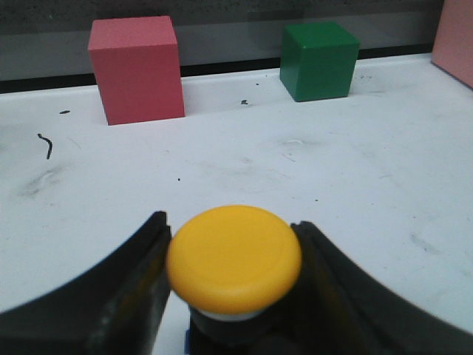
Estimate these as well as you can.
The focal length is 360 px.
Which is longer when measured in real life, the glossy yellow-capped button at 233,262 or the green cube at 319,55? the green cube
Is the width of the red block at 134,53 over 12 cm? no
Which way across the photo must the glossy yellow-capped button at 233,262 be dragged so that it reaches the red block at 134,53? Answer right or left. left
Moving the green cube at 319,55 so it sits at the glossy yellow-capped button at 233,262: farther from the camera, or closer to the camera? closer
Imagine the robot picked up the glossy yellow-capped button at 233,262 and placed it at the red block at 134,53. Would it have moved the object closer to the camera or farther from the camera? farther
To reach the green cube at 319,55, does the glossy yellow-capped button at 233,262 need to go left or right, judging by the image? right
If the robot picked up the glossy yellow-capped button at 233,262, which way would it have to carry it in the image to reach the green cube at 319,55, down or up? up
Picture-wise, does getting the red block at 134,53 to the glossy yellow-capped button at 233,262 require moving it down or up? down
